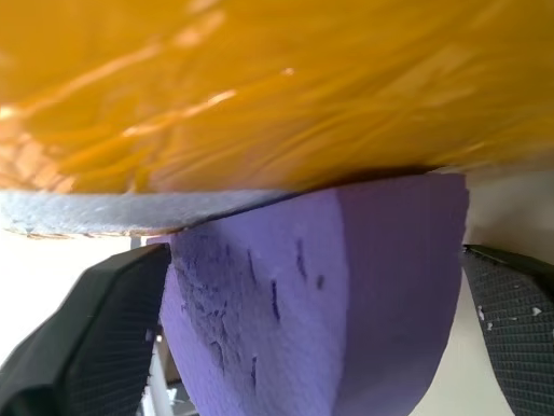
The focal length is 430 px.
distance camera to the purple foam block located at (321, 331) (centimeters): 6.2
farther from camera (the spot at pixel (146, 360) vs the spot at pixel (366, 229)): spot at pixel (146, 360)
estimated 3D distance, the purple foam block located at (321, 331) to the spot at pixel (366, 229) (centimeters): 1.7
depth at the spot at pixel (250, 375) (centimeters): 8.2
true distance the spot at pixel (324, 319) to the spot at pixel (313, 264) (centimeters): 0.8
